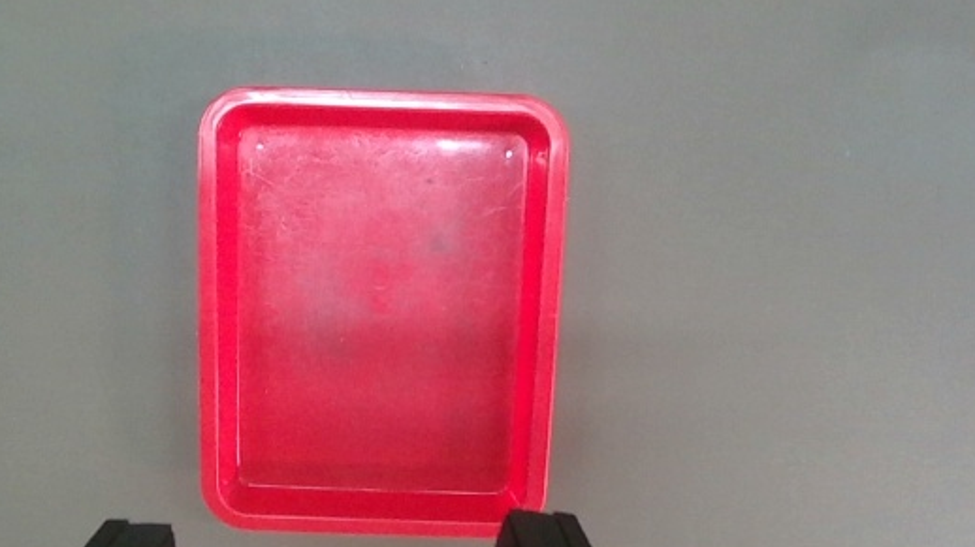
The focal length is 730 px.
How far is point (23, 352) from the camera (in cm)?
57.5
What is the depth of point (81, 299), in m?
0.567
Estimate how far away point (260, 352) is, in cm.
56.9
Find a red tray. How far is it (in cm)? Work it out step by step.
Location: (379, 230)
Edges: (372, 533), (385, 93)
Apparent span = √((385 - 372)² + (533 - 93)²) = 440 px
Physical span ≈ 33.0 cm
Distance from the camera = focal length · physical span / apparent span = 730 · 33.0 / 440 = 54.8 cm
